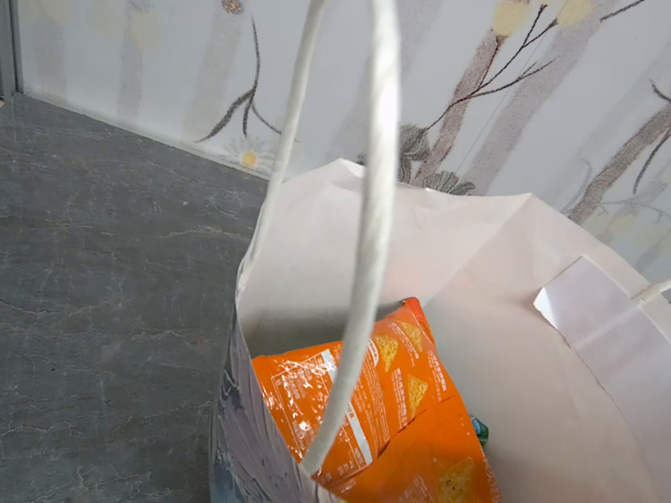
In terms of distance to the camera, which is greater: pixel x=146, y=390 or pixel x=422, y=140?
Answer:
pixel x=422, y=140
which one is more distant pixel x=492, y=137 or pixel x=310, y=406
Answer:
pixel x=492, y=137
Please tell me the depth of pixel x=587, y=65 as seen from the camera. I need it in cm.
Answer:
59.9
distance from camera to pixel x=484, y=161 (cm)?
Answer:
67.1
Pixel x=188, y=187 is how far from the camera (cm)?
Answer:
54.2
